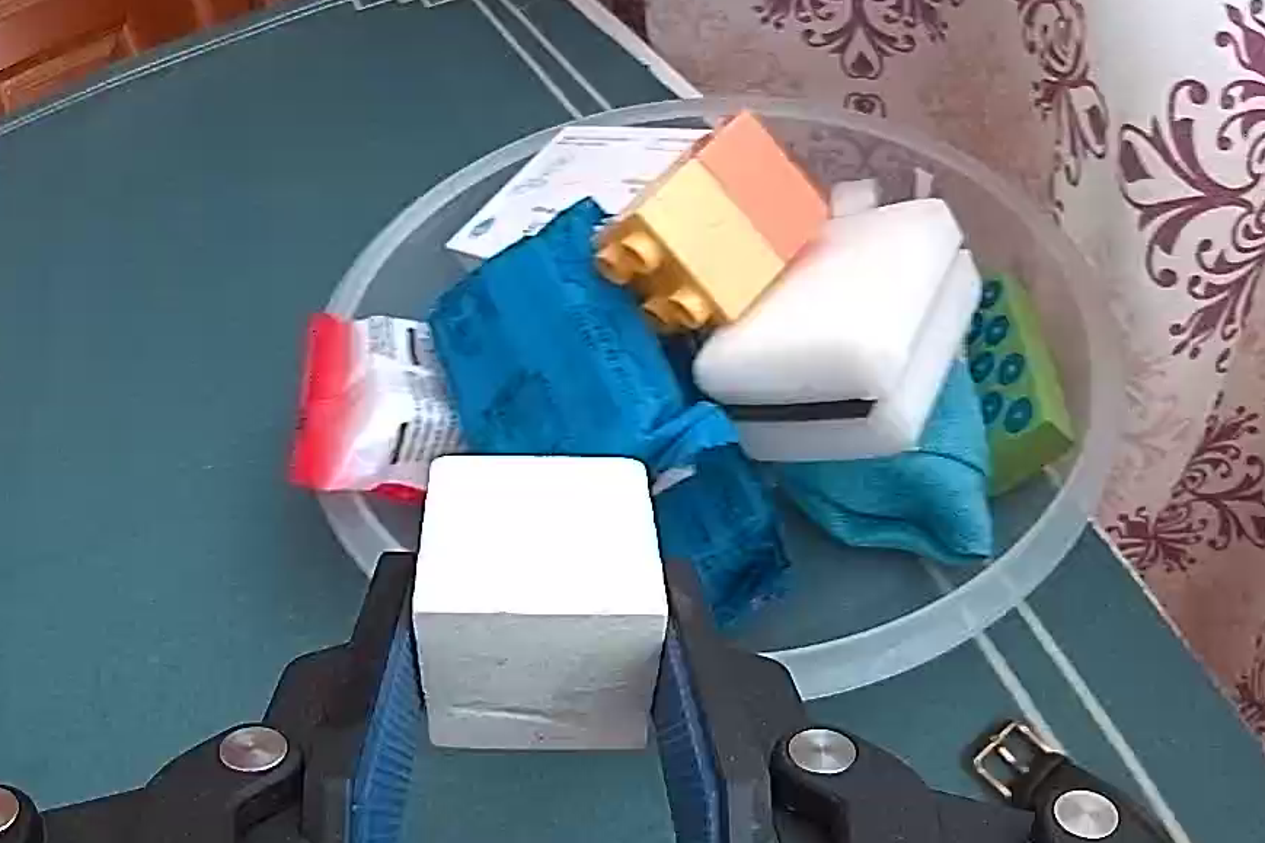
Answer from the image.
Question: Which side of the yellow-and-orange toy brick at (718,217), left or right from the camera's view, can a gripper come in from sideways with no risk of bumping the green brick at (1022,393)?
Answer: left

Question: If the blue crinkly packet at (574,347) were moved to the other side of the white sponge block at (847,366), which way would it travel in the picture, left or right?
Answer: right

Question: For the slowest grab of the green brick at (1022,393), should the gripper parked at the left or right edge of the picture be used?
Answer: left

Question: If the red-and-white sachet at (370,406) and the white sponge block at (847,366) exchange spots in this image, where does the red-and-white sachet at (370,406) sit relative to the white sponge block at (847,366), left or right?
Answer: right

